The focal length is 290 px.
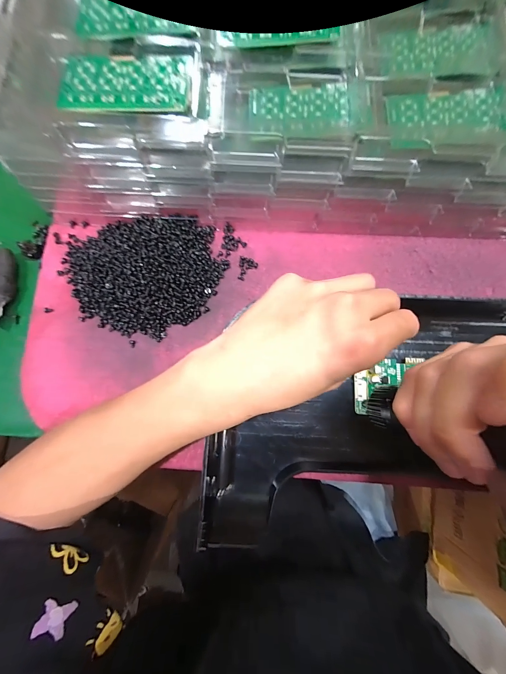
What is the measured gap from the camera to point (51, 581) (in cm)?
18.7

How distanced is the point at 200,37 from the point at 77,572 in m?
0.404

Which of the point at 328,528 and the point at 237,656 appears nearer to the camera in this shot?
the point at 237,656

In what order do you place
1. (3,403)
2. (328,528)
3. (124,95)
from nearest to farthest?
(124,95), (3,403), (328,528)

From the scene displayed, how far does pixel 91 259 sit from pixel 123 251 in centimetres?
3.6

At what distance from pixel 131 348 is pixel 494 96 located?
1.191 feet

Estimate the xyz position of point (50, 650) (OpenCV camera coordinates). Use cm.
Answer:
(-12.1, 18.8, 17.0)

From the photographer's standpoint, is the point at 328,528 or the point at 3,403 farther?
the point at 328,528

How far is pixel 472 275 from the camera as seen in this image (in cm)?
27.4

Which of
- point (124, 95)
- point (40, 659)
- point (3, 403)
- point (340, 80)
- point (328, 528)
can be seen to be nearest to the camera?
point (40, 659)

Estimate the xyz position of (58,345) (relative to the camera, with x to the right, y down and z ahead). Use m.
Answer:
(-0.171, 0.008, 0.251)

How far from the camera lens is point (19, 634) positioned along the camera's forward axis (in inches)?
6.43

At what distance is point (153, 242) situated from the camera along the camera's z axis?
250 millimetres

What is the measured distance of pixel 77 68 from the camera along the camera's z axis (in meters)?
0.209

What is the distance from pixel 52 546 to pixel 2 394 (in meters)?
0.146

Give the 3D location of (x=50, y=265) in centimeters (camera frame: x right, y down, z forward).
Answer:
(-18.7, -6.6, 26.3)

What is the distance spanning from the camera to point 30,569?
0.184 meters

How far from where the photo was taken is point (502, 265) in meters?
0.279

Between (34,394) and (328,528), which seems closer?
(34,394)

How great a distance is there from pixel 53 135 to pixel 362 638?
0.441m

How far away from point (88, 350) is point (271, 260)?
0.185m

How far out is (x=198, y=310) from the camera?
25.8 cm

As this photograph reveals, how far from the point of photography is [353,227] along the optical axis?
27.6 cm
